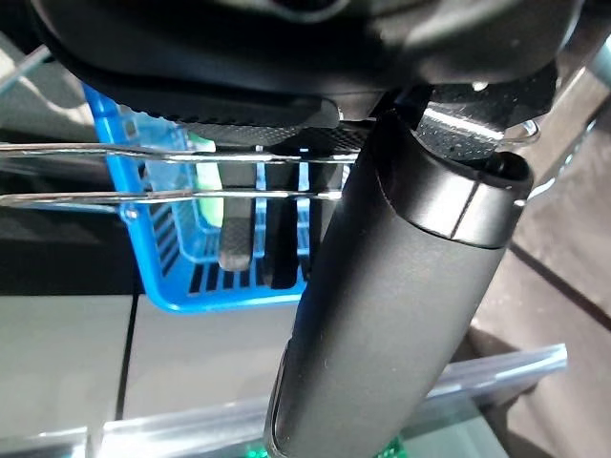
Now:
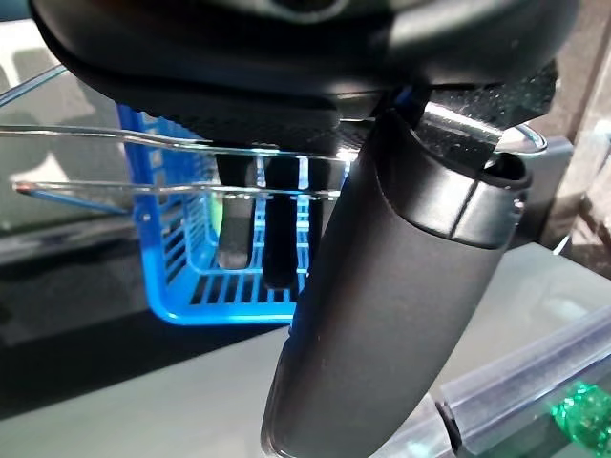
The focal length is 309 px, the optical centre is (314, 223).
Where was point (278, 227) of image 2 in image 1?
moved
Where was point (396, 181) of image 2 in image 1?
on the gripper
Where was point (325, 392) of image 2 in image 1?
moved
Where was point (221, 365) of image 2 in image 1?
[26, 306]
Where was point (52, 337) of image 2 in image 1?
out of view
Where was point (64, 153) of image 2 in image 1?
out of view
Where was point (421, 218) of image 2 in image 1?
moved
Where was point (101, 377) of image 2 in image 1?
out of view
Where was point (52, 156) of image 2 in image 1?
out of view
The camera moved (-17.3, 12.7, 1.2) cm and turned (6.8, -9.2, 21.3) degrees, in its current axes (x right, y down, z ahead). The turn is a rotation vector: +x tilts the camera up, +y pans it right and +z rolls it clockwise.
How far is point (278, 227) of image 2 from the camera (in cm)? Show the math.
Same point in image 1: it moved, so can't triangulate
Depth ≈ 14.2 cm
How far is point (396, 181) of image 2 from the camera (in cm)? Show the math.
Same point in image 1: it moves with the camera, so can't triangulate
Depth ≈ 6.3 cm
